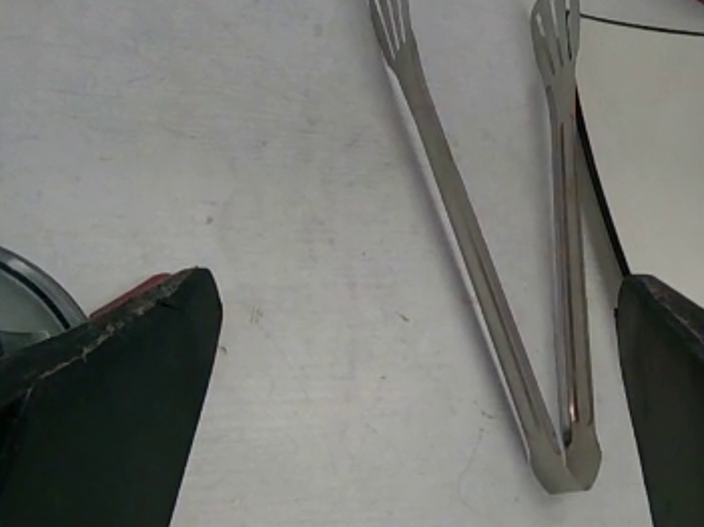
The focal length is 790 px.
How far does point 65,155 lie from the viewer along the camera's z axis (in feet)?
1.09

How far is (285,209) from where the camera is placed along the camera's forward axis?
0.36 m

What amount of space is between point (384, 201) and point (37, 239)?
0.15 metres

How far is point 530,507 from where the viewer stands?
346 mm

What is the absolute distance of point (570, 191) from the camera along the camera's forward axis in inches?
15.70

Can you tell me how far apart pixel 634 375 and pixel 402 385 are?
0.715 feet

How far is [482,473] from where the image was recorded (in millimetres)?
344

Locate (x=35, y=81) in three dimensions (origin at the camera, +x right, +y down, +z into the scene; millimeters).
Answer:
(-131, -77, 338)

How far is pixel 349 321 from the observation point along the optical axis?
1.142 feet

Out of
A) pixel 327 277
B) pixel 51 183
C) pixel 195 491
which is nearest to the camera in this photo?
pixel 195 491

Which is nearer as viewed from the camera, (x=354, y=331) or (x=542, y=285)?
(x=354, y=331)

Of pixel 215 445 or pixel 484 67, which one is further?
pixel 484 67

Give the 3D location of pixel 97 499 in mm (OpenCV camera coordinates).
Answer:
(-32, 30, 108)

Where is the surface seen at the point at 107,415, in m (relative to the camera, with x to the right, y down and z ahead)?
(-0.032, 0.020, 0.110)

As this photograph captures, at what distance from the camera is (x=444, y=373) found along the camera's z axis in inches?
13.93

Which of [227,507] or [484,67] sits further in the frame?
[484,67]

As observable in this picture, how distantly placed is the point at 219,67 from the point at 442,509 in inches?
8.68

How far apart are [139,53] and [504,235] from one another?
0.19 m

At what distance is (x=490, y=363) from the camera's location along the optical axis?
0.36 meters

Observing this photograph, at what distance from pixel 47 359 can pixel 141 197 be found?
240mm

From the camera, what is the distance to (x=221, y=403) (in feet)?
1.05

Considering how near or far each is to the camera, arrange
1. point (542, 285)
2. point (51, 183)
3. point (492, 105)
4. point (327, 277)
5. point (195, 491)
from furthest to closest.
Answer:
1. point (492, 105)
2. point (542, 285)
3. point (327, 277)
4. point (51, 183)
5. point (195, 491)

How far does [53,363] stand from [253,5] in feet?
1.04
